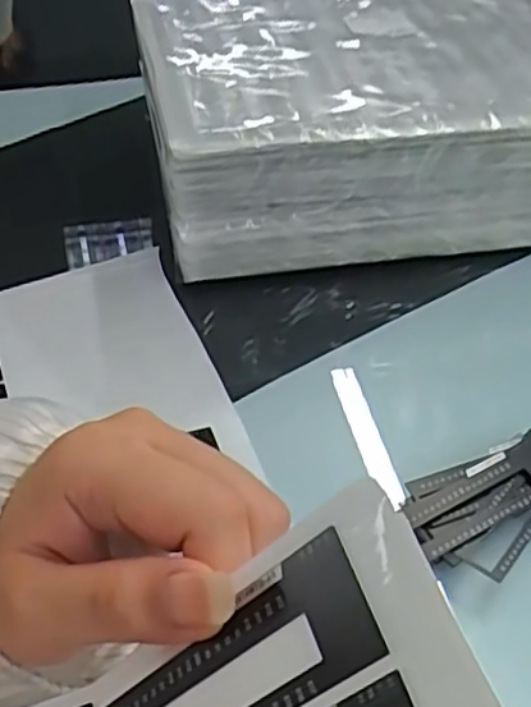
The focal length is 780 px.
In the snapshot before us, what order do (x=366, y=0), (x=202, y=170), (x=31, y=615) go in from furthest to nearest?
1. (x=366, y=0)
2. (x=202, y=170)
3. (x=31, y=615)

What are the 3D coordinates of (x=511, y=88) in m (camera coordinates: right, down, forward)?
(0.138, -0.147, 0.461)

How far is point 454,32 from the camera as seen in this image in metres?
0.51

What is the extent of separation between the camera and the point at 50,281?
453mm

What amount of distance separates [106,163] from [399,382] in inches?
12.16

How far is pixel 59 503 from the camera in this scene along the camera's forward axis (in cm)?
19.5

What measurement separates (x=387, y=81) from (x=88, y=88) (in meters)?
0.27

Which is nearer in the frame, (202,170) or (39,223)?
(202,170)

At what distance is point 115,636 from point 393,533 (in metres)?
0.07

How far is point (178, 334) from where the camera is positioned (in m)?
0.49

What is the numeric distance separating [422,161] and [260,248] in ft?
0.33

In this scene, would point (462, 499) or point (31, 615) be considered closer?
point (31, 615)

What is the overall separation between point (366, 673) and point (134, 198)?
0.66 meters

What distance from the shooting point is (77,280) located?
0.46 m

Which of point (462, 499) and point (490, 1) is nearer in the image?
point (462, 499)

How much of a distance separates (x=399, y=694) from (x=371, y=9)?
0.47 metres

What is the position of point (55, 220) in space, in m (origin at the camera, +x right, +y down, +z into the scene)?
(-0.198, -0.124, 0.745)

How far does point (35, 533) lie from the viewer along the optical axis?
19.6 cm

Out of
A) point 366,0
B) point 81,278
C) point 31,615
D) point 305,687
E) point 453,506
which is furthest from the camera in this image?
point 366,0

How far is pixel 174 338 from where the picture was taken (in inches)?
19.21

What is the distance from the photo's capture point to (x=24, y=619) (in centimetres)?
18.6

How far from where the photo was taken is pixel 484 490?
356 millimetres

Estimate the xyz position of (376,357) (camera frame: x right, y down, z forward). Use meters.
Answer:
(0.077, 0.004, 0.545)
